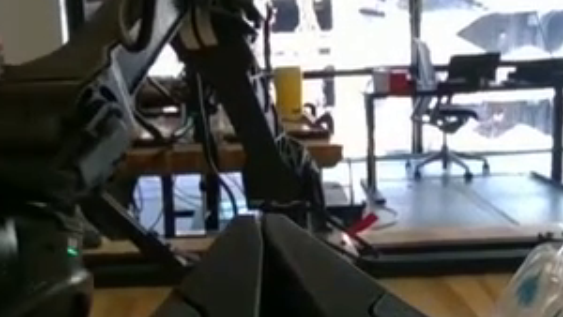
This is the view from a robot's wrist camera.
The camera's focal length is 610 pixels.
> Distance of point column 293, row 42 from the lens?
I'd estimate 4.27 m.
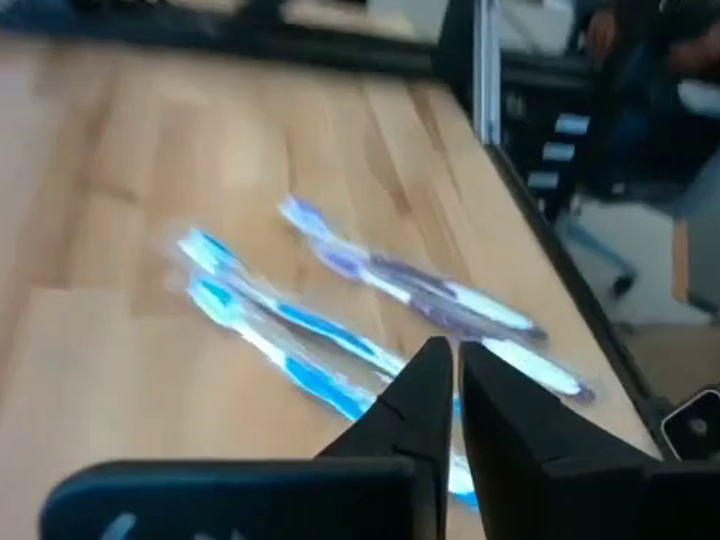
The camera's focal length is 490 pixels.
> Distance of point column 26, row 234 from the lens?
I'd estimate 0.29 m.
